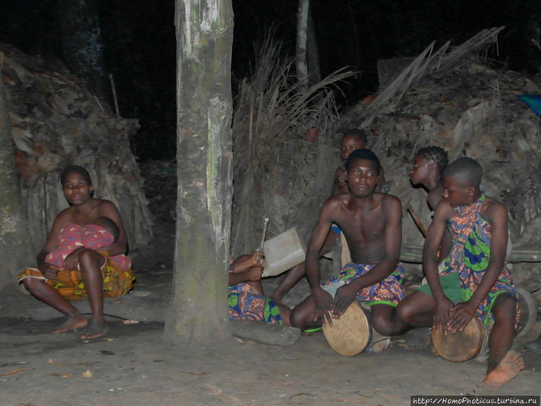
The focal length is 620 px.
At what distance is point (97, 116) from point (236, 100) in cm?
175

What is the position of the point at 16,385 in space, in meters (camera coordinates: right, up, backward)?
(-1.27, -0.91, -3.08)

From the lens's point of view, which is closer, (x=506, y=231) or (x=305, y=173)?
(x=506, y=231)

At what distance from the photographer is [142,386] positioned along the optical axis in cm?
311

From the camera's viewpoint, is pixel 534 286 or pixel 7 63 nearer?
pixel 534 286

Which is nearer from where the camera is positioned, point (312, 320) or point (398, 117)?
point (312, 320)

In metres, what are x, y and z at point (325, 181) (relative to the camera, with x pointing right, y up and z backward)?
(0.51, 0.20, -5.74)

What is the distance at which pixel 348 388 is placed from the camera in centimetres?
315

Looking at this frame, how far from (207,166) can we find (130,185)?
359 cm

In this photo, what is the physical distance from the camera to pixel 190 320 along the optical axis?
3.73 meters

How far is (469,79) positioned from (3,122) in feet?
14.5

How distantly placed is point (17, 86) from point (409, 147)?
4147 millimetres

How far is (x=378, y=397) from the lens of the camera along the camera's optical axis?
119 inches

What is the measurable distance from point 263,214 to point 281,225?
0.20 metres

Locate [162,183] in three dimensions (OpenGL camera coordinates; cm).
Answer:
(-175, 31, -1000)

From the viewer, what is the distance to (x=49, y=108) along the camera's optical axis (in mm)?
6746

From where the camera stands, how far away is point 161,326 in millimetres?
4456

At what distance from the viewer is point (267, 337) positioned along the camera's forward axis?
12.9 feet

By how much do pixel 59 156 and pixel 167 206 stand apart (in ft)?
9.67

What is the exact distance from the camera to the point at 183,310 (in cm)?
374

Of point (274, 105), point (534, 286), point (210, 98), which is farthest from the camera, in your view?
point (274, 105)

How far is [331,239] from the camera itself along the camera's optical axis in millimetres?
4852

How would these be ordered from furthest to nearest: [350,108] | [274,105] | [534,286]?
[350,108]
[274,105]
[534,286]
